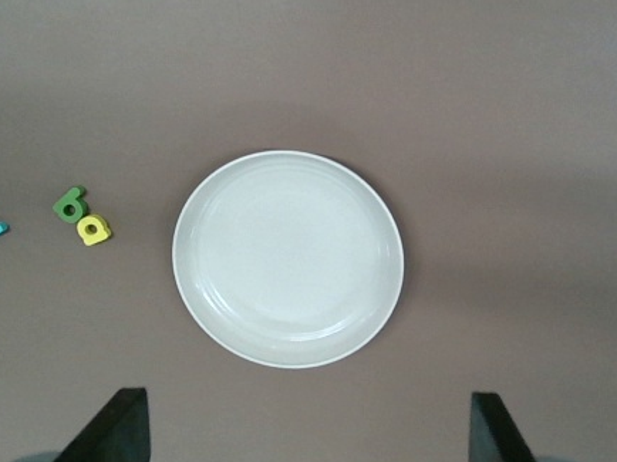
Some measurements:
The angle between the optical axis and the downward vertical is 19°.
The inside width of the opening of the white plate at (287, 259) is 18.9 centimetres.
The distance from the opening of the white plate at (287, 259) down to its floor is 1.9 centimetres.
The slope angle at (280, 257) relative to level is 1°.
